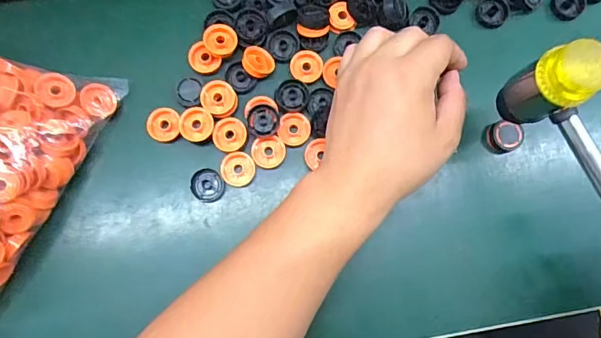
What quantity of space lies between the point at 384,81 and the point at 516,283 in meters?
0.198

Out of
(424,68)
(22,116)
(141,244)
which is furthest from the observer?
(141,244)

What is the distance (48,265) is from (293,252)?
0.642ft

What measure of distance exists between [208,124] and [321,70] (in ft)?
0.324

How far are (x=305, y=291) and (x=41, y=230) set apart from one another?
206 millimetres

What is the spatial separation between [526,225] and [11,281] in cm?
39.4

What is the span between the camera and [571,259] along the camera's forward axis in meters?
0.349

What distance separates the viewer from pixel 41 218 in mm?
327

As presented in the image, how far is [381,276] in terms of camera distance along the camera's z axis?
34.5cm

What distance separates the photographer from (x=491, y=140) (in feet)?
1.170

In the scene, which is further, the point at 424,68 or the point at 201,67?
the point at 201,67

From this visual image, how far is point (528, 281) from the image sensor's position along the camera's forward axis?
352 mm

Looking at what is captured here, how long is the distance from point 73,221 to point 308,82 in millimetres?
209

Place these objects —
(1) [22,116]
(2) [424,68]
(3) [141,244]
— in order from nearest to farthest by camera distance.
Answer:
(2) [424,68], (1) [22,116], (3) [141,244]

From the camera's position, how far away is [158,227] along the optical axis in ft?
1.127

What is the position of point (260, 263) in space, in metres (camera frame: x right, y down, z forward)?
(-0.025, 0.059, 0.280)

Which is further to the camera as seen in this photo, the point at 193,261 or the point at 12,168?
the point at 193,261

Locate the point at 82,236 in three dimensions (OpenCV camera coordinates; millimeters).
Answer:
(-164, 51, 340)

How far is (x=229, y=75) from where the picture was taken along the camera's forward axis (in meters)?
0.359

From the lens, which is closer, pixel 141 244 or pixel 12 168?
pixel 12 168

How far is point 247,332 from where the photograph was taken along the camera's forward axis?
267mm

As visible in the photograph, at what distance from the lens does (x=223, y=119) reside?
34.6 cm

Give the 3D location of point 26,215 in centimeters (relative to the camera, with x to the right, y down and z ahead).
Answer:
(-19.2, 3.3, 31.5)
